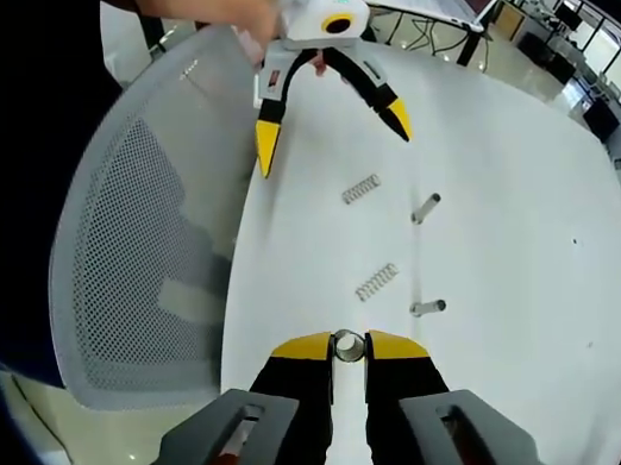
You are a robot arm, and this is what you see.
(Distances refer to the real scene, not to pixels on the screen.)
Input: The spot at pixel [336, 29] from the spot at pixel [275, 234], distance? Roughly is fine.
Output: 219 mm.
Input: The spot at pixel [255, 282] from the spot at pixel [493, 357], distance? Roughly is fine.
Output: 300 mm.
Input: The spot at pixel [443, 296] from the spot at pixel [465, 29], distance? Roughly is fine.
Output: 509 mm.
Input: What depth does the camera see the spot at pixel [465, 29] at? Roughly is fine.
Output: 305 mm.
